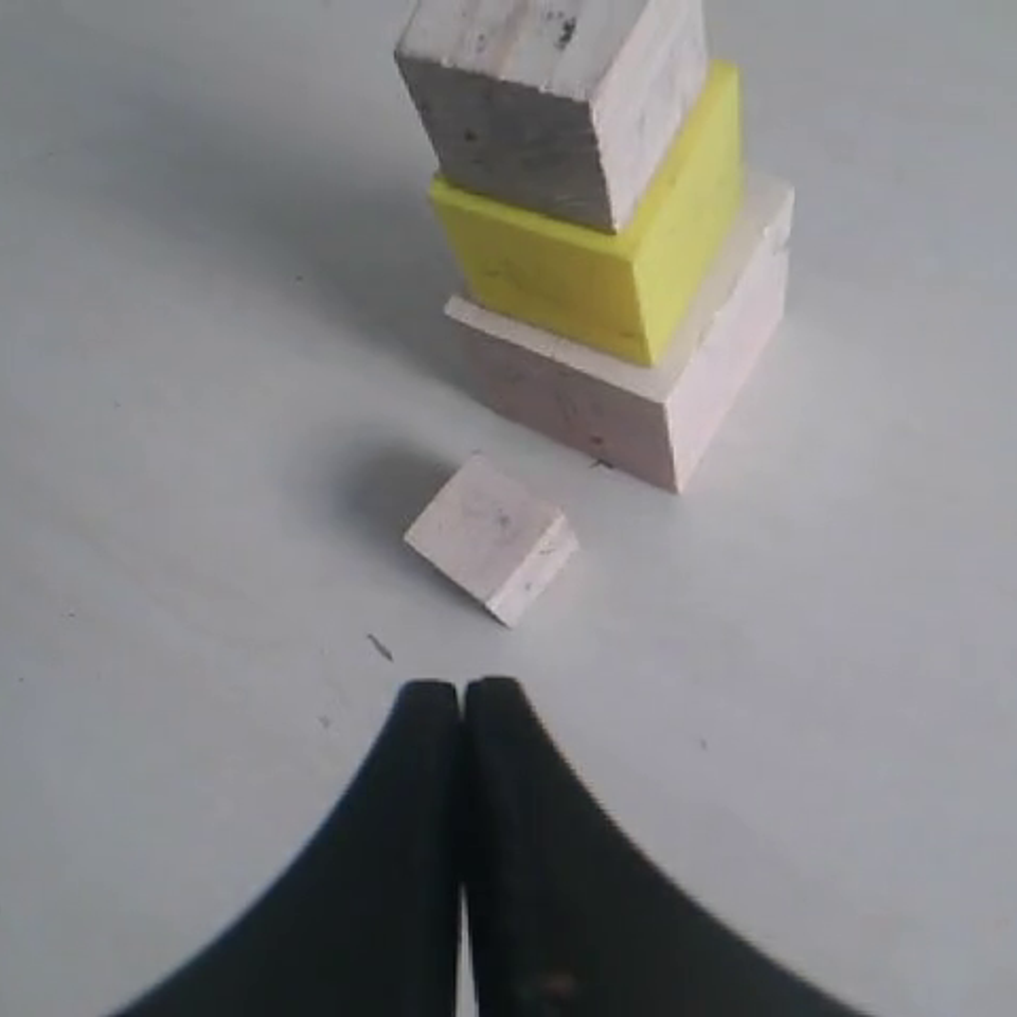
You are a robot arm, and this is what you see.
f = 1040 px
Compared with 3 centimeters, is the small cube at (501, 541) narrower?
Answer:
nope
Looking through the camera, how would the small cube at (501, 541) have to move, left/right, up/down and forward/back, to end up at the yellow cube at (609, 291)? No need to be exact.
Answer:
right: 2 centimeters / up: 7 centimeters / back: 7 centimeters
